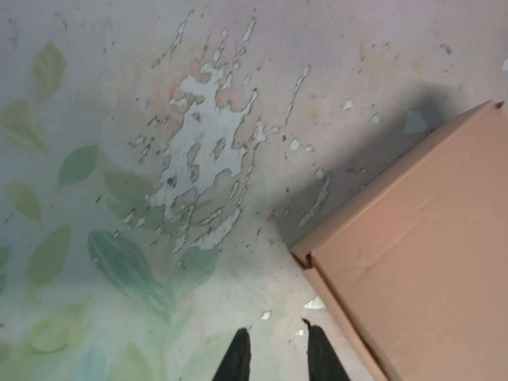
Would you say the box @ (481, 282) is left or right of the gripper?
=> right
